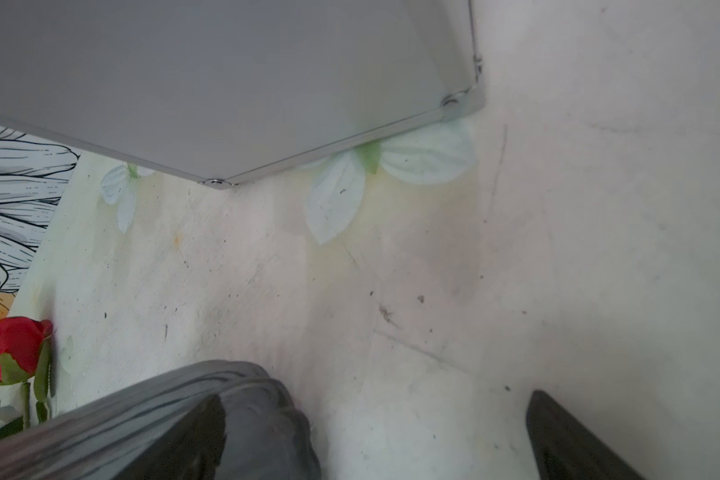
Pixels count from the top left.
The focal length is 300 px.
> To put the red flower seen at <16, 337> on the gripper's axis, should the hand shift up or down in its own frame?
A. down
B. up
A. down
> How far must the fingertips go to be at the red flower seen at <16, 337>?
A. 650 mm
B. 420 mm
B. 420 mm
